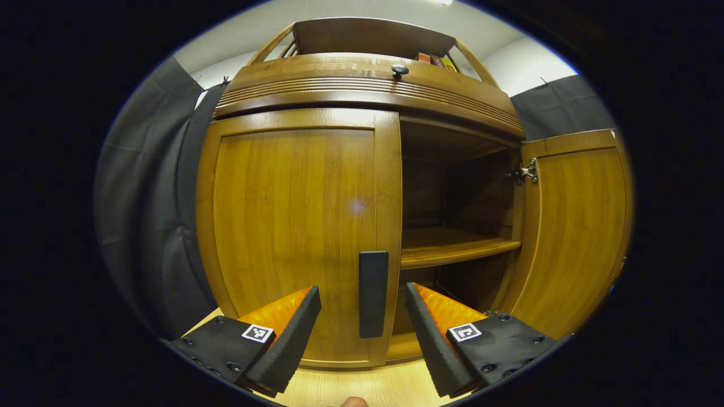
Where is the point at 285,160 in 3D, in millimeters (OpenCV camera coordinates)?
(-93, -63, 202)

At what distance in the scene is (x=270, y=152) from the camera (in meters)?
0.20

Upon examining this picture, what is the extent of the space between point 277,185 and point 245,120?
0.400 ft

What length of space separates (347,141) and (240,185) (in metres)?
0.15

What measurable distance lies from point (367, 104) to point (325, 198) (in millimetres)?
153

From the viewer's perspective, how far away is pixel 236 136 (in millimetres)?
188

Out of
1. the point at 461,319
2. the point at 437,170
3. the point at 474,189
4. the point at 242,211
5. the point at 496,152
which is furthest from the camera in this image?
the point at 437,170

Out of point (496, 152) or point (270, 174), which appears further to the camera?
point (496, 152)

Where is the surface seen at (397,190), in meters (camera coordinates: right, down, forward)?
(0.045, -0.022, 0.222)

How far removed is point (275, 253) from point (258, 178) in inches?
4.32

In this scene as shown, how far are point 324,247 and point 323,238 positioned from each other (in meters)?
0.01

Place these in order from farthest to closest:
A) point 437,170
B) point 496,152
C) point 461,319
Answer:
point 437,170, point 496,152, point 461,319

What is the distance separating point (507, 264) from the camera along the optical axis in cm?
28.0

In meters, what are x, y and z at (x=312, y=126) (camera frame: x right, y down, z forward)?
(-0.061, -0.114, 0.201)

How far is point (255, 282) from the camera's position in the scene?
20.0 cm

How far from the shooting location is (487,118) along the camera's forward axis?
22.8 centimetres

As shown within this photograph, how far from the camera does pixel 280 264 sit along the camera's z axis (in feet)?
0.68

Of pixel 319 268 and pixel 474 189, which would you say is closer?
pixel 319 268

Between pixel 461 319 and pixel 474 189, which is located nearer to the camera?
pixel 461 319

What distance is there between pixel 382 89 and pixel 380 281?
295mm

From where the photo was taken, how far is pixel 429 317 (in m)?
0.09

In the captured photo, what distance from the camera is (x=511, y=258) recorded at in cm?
27.1

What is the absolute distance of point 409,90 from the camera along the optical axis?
0.699 feet
